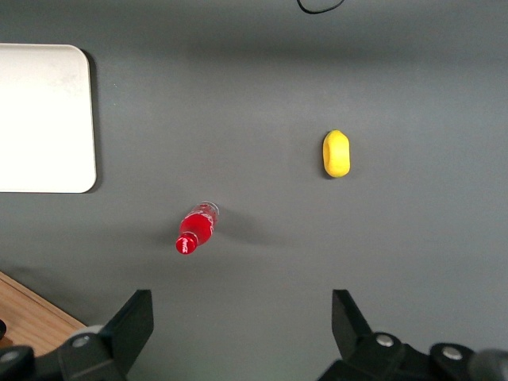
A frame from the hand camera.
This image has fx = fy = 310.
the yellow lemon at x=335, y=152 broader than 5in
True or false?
False.
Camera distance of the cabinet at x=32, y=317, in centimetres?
57.4cm.
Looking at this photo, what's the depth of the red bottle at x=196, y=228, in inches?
18.0in.
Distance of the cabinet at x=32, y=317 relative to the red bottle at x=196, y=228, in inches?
15.8in.
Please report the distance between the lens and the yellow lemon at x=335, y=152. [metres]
0.538m.
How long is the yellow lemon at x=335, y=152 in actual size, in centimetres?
8.6cm.
